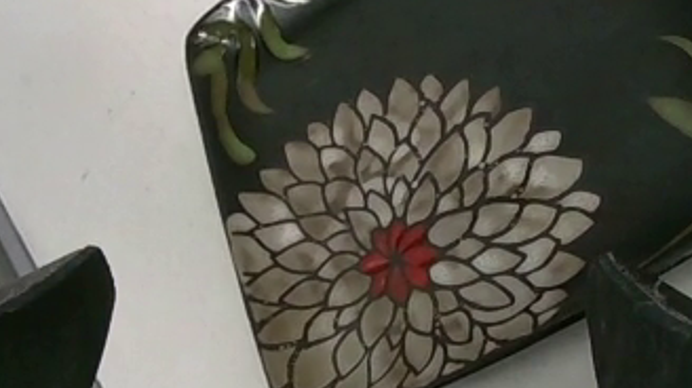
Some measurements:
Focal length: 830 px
### How far is the fingertip position from the black flowered plate seen at 513,74?
A: 13.5 inches
B: 28.3 inches
C: 59.4 inches
D: 6.4 inches
D: 6.4 inches

